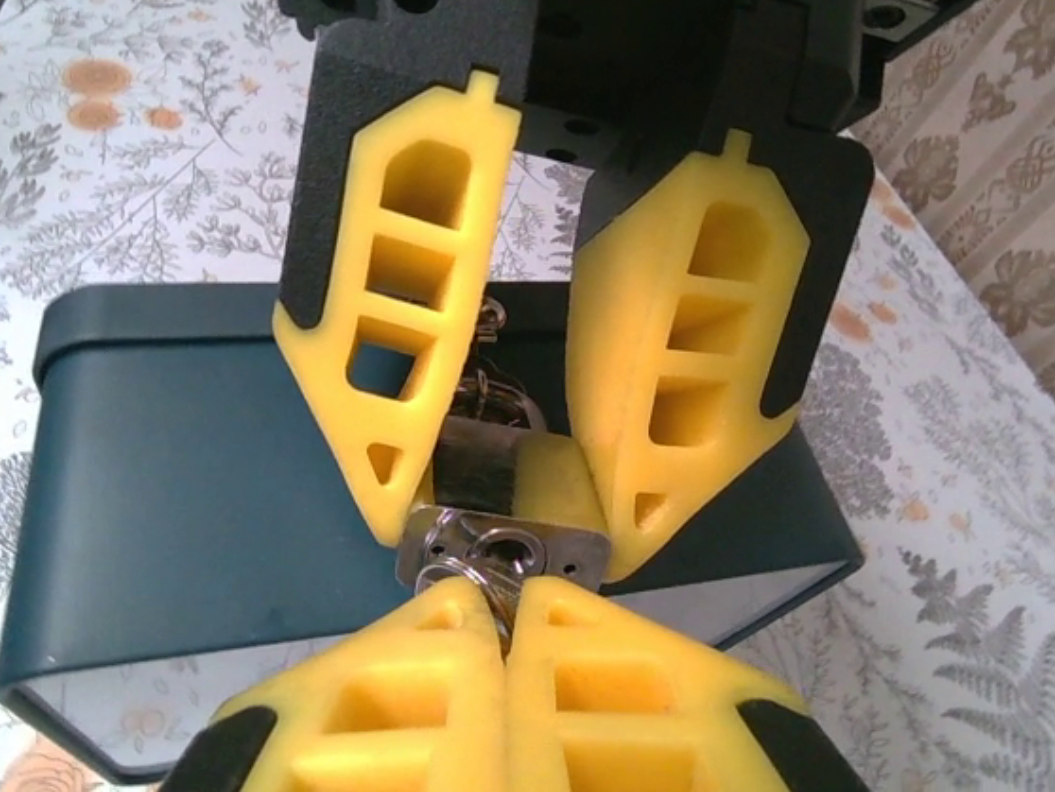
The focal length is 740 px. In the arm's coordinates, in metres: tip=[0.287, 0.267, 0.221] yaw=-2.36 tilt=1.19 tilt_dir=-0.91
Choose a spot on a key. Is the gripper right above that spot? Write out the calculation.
Key: at (486, 569)
Spot straight below the gripper: below the picture
Offset right in the picture ≈ -0.001 m
Offset up in the picture ≈ 0.007 m
Picture right, in the arm's axes = (cos(yaw), sin(yaw)) = (cos(-2.36), sin(-2.36)) = (-0.710, -0.704)
Picture up, in the arm's axes = (-sin(yaw), cos(yaw)) = (0.704, -0.710)
Move = offset right × picture right + offset up × picture up = -0.001 × (-0.710, -0.704) + 0.007 × (0.704, -0.710) = (0.006, -0.004) m
Target = tip + move = (0.287, 0.267) + (0.006, -0.004) = (0.293, 0.263) m
Distance to move = √(0.006² + (-0.004)²) = 0.007 m
Lined up (within 0.02 m)? 0.007 < 0.02, so yes
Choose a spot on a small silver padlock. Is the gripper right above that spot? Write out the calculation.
Small silver padlock: at (501, 524)
Spot straight below the gripper: below the picture
Offset right in the picture ≈ 0.000 m
Offset up in the picture ≈ 0.013 m
Picture right, in the arm's axes = (cos(yaw), sin(yaw)) = (cos(-2.36), sin(-2.36)) = (-0.710, -0.704)
Picture up, in the arm's axes = (-sin(yaw), cos(yaw)) = (0.704, -0.710)
Move = offset right × picture right + offset up × picture up = 0.000 × (-0.710, -0.704) + 0.013 × (0.704, -0.710) = (0.009, -0.009) m
Target = tip + move = (0.287, 0.267) + (0.009, -0.009) = (0.296, 0.258) m
Distance to move = √(0.009² + (-0.009)²) = 0.013 m
Lined up (within 0.02 m)? 0.013 < 0.02, so yes
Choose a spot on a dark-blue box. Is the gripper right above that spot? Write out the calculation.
Dark-blue box: at (188, 471)
Spot straight below the gripper: below the picture
Offset right in the picture ≈ -0.048 m
Offset up in the picture ≈ 0.036 m
Picture right, in the arm's axes = (cos(yaw), sin(yaw)) = (cos(-2.36), sin(-2.36)) = (-0.710, -0.704)
Picture up, in the arm's axes = (-sin(yaw), cos(yaw)) = (0.704, -0.710)
Move = offset right × picture right + offset up × picture up = -0.048 × (-0.710, -0.704) + 0.036 × (0.704, -0.710) = (0.059, 0.008) m
Target = tip + move = (0.287, 0.267) + (0.059, 0.008) = (0.346, 0.275) m
Distance to move = √(0.059² + 0.008²) = 0.060 m
Lined up (within 0.02 m)? 0.060 ≥ 0.02, so no
